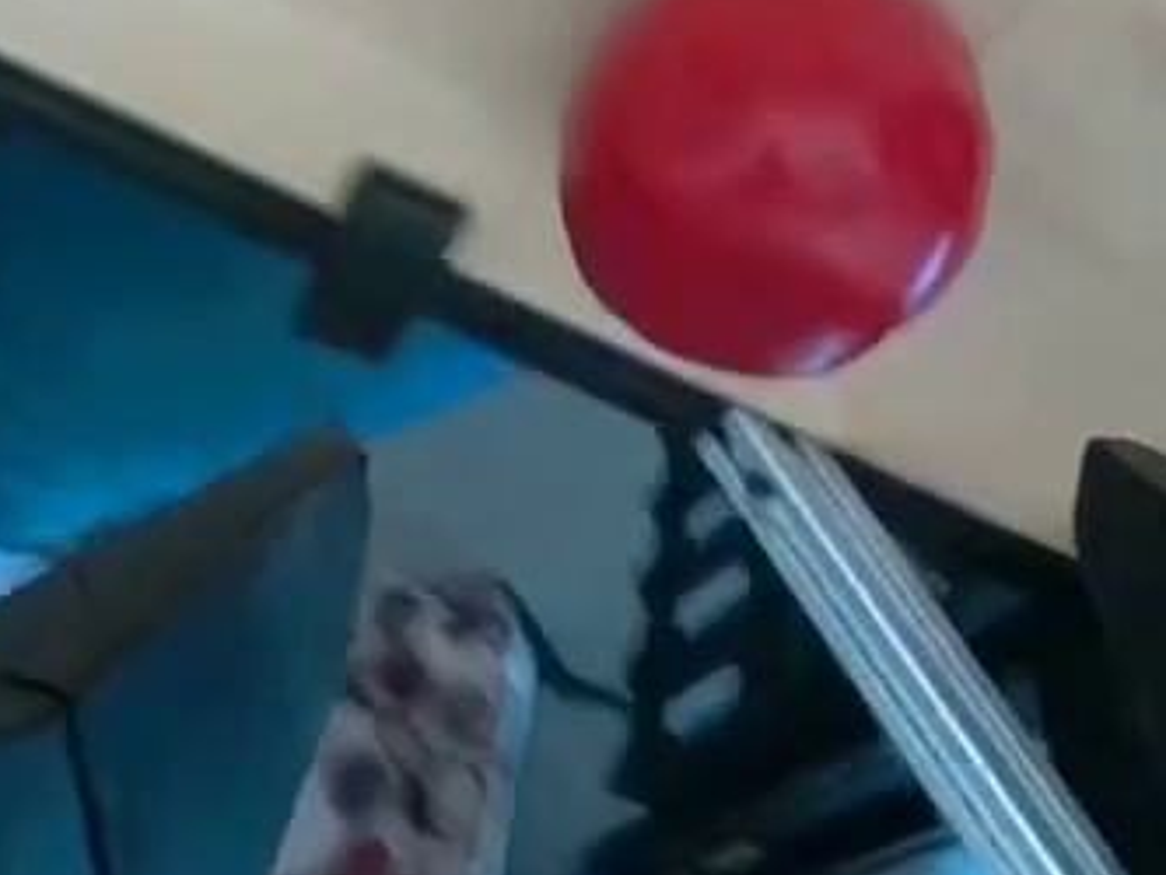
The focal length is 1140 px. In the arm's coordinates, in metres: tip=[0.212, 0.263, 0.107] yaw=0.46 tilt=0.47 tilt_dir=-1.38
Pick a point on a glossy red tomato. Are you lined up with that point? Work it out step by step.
Glossy red tomato: at (779, 138)
Spot straight below the gripper: (782, 40)
Gap right in the image ≈ 0.000 m
Gap up in the image ≈ -0.008 m
Image right, in the arm's axes = (cos(yaw), sin(yaw)) = (cos(0.46), sin(0.46)) = (0.896, 0.444)
Image up, in the arm's axes = (-sin(yaw), cos(yaw)) = (-0.444, 0.896)
Move = gap right * image right + gap up * image up = 0.000 * (0.896, 0.444) + (-0.008) * (-0.444, 0.896) = (0.004, -0.007) m
Goal = tip + move = (0.212, 0.263) + (0.004, -0.007) = (0.216, 0.256) m
Length of the move = sqrt(0.004^2 + (-0.007)^2) = 0.008 m
Lined up (within 0.02 m)? 0.008 < 0.02, so yes
